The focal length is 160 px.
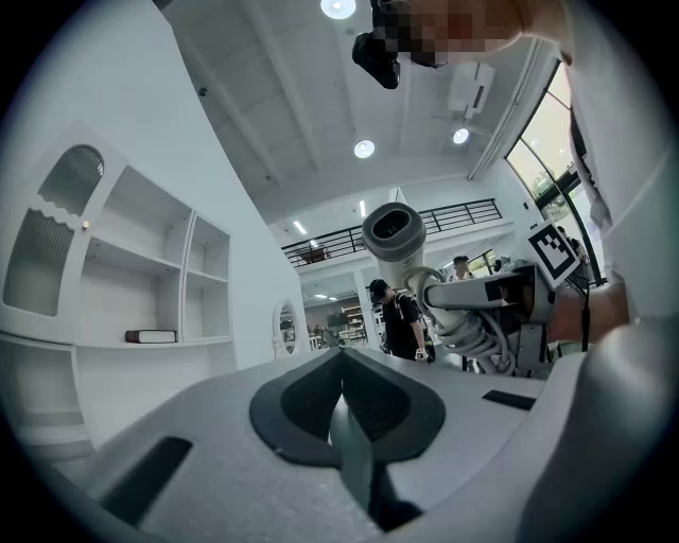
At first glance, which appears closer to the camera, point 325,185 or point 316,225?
point 325,185

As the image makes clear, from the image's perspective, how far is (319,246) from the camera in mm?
4552

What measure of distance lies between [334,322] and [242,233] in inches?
199.26

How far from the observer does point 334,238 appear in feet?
15.123

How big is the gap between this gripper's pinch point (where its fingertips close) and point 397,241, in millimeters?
106

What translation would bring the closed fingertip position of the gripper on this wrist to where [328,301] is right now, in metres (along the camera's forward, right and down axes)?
(6.003, -0.407, 1.164)

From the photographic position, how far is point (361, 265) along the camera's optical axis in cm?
415.0

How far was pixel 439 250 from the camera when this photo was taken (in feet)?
13.450

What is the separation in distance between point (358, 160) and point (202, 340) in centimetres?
597.1

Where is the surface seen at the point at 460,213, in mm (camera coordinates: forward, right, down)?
(4199, 3860, -1792)

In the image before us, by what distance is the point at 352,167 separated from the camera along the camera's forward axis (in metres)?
4.788

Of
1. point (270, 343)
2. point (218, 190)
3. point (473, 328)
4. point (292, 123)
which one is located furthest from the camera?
point (292, 123)

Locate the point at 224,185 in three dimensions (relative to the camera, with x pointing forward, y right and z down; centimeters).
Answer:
(115.0, -101.4, -75.9)

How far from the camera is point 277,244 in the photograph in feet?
6.727

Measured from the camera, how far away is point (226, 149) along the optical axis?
10.565 feet

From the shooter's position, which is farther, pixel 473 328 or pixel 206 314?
pixel 206 314

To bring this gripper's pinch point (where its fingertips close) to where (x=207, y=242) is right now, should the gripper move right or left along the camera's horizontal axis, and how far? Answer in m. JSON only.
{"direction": "left", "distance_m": 0.858}

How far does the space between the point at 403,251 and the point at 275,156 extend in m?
5.513

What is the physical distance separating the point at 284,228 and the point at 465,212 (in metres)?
6.457

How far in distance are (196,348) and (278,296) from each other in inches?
43.78

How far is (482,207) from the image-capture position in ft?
13.381

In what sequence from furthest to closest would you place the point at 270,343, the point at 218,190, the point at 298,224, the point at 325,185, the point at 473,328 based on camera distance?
1. the point at 298,224
2. the point at 325,185
3. the point at 270,343
4. the point at 218,190
5. the point at 473,328

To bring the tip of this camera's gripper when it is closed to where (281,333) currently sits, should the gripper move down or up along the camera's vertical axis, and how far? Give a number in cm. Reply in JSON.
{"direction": "down", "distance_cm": 59.5}

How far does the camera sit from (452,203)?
447.6 cm

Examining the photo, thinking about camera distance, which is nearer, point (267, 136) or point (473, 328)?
point (473, 328)

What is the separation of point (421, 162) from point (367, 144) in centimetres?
262.6

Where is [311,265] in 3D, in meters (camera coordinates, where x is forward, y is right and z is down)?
(4.301, -0.739, -0.126)
